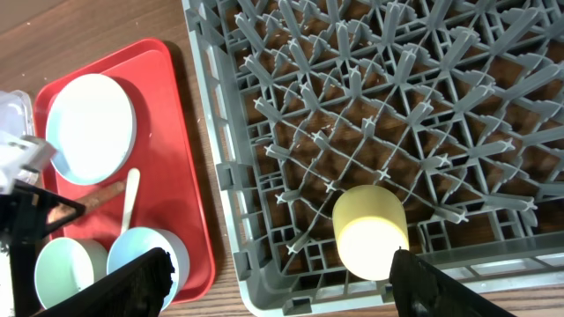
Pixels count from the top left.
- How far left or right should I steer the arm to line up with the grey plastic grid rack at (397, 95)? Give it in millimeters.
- 143 millimeters to the right
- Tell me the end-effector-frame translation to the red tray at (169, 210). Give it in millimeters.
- 169 millimeters to the left; 181 millimeters down; 289 millimeters forward
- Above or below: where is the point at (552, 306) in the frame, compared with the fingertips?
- below
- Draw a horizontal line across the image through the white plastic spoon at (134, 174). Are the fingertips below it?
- yes
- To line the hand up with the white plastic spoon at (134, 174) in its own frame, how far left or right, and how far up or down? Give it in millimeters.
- 231 millimeters to the left; 140 millimeters down
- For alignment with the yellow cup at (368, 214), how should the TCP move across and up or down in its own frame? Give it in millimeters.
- 72 millimeters to the right; 67 millimeters down
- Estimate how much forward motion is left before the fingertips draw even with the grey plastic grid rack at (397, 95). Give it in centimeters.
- 27.9 centimeters
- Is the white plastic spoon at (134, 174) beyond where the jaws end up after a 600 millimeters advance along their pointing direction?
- no
